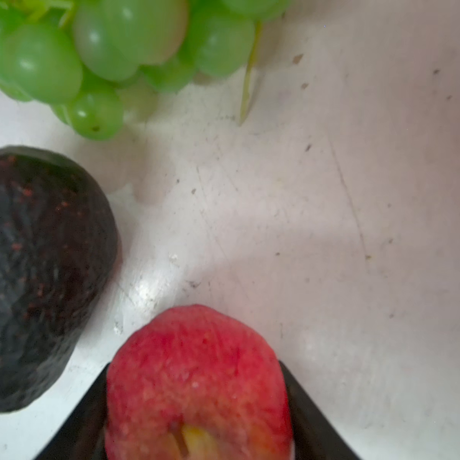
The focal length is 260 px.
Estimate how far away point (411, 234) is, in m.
0.095
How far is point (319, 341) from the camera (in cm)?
10.6
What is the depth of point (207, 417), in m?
0.069
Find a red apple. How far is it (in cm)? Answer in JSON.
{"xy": [198, 391], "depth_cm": 7.0}
